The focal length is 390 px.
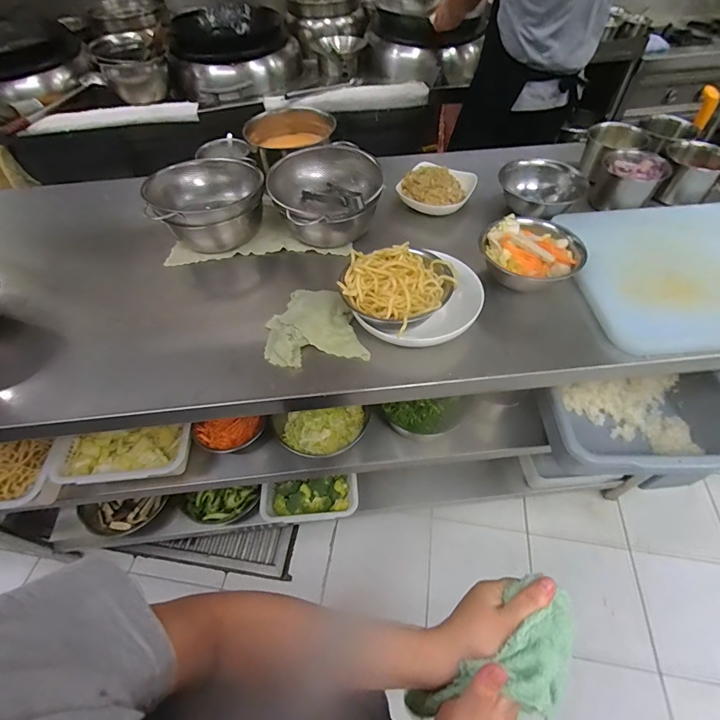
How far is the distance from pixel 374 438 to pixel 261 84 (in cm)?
157.5

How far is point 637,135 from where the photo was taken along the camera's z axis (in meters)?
0.87

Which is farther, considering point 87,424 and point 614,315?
point 614,315

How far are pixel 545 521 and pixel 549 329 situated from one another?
2.895 feet

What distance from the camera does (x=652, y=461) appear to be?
2.325 feet

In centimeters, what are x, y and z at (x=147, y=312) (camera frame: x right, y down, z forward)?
(-42.6, -9.4, 78.3)

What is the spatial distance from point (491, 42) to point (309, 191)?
907mm

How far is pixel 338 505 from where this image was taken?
1.14 meters

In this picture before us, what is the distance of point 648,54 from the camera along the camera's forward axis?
1.65m

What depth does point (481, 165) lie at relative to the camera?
1.05 metres

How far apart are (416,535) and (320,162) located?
1.11 meters

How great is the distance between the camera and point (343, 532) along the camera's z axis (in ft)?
4.18

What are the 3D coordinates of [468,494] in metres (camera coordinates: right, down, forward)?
(0.353, 0.436, 1.271)

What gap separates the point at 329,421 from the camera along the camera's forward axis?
911mm

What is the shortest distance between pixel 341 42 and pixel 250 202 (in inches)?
58.60

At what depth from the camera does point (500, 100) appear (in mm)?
1253

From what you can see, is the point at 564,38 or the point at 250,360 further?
the point at 564,38

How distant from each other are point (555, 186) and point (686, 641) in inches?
53.00

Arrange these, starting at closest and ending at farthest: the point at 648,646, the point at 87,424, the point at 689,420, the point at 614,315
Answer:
the point at 87,424
the point at 614,315
the point at 689,420
the point at 648,646

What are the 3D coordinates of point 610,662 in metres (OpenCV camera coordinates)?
(0.708, 0.854, 1.102)

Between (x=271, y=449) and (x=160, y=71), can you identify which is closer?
(x=271, y=449)

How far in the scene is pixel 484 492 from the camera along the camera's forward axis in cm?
127.9

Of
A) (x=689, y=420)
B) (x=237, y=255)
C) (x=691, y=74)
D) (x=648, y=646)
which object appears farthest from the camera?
(x=691, y=74)
